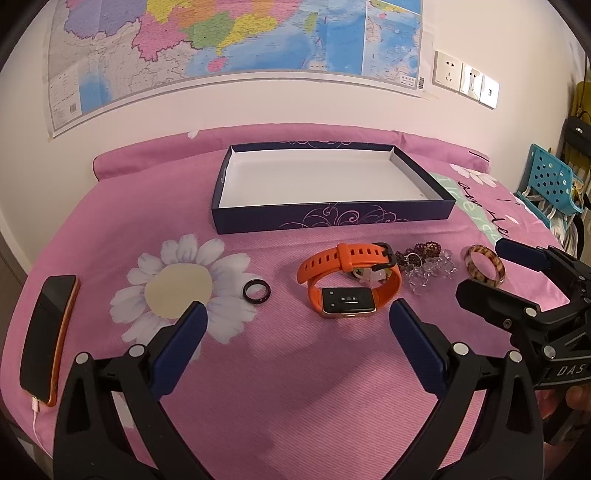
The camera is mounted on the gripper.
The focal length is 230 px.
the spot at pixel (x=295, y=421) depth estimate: 10.3 centimeters
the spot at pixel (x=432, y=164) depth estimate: 39.3 centimeters
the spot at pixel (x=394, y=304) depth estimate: 10.4 centimeters
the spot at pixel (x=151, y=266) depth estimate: 18.7 centimeters
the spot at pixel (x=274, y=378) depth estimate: 12.4 centimeters
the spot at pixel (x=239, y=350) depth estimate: 13.7 centimeters
